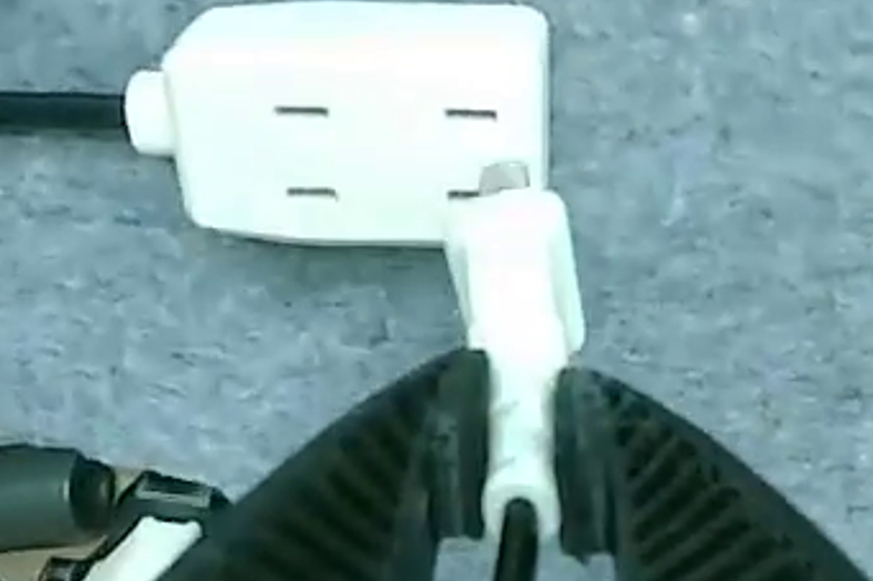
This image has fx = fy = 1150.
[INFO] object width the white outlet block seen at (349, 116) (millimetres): 32
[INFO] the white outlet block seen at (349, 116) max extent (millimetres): 56
